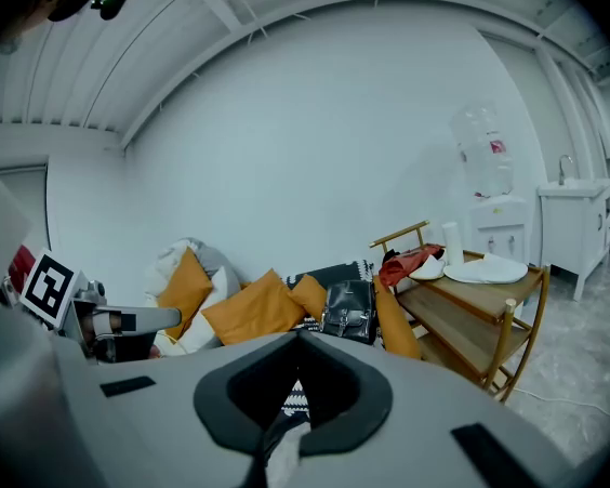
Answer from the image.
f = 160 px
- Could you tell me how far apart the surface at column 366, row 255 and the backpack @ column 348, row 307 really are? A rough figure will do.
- 388 mm.
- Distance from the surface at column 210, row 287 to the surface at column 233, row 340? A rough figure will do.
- 301 mm.
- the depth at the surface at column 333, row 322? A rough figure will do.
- 703 mm.
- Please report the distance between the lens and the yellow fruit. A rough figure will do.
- No yellow fruit in this image.
